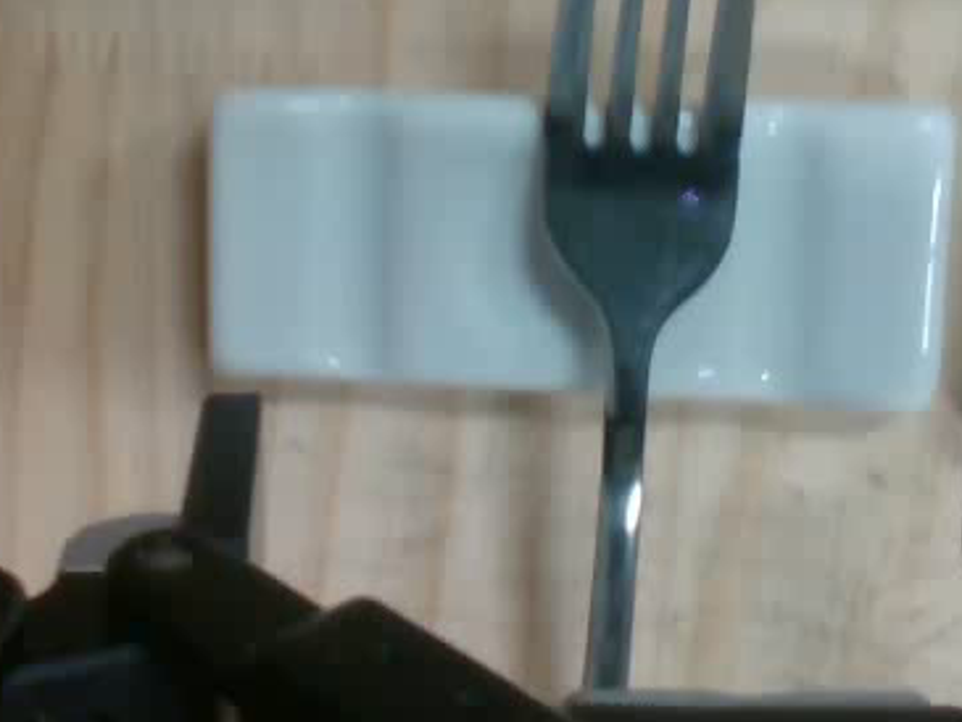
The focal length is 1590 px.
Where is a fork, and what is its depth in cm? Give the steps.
Pixel: (636, 212)
Edges: (552, 240), (720, 256)
Apparent size = √((720 − 552)² + (256 − 240)²) = 169 px
Physical size ≈ 2.4 cm
Depth = focal length × physical size ÷ apparent size = 1590 × 2.4 ÷ 169 = 22.6 cm
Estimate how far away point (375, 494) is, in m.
0.25
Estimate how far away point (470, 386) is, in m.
0.24
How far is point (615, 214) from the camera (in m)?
0.23
